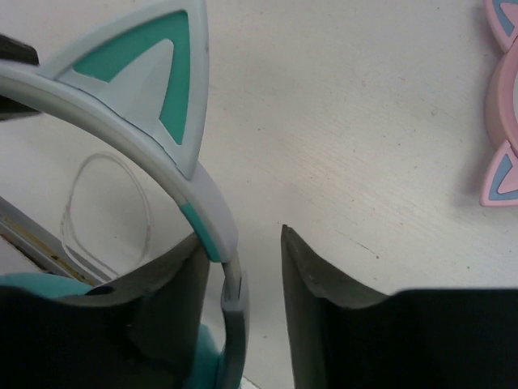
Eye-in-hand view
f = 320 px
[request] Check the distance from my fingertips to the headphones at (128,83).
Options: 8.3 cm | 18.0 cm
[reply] 8.3 cm
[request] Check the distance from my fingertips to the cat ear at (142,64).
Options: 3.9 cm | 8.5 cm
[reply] 8.5 cm
